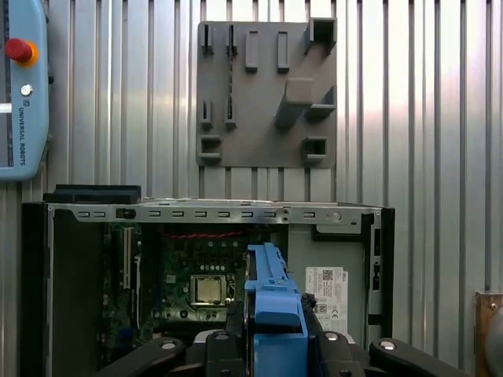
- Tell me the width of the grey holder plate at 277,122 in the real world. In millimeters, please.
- Looks like 199 millimeters.
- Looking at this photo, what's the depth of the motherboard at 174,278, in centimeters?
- The depth is 45.0 centimeters.
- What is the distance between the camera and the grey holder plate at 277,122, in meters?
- Its depth is about 0.447 meters.
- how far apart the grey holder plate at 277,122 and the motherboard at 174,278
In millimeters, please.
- Straight line: 271 millimeters.
